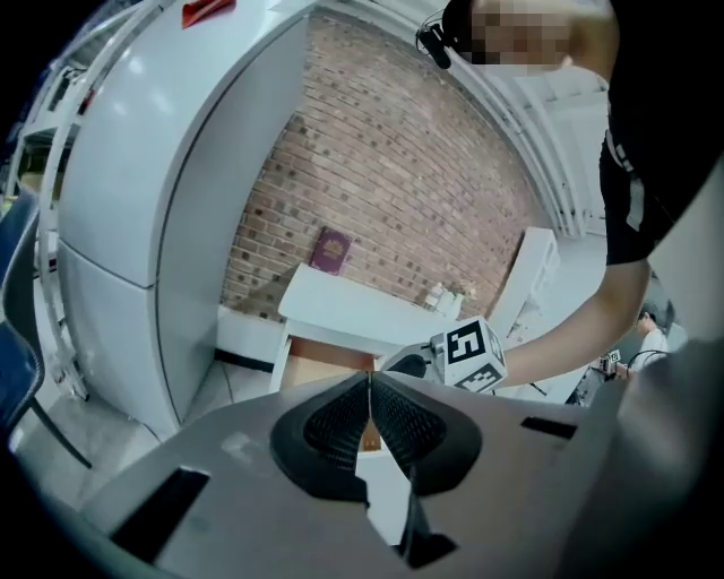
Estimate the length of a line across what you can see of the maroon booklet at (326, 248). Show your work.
Actual span ≈ 16.9 cm
Edge pixels: (315, 244), (346, 257)
Span in pixels = √((346 − 315)² + (257 − 244)²) = 34 px
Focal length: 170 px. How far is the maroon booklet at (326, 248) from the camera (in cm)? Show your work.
Distance from the camera = focal length × actual span / span in pixels = 170 × 16.9 / 34 = 84.5 cm
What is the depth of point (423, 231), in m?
1.003
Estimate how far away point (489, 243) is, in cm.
122.7
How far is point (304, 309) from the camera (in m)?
0.382
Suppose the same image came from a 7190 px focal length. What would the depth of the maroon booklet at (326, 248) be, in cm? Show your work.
Distance from the camera = focal length × actual span / span in pixels = 7190 × 16.9 / 34 = 3573.9 cm
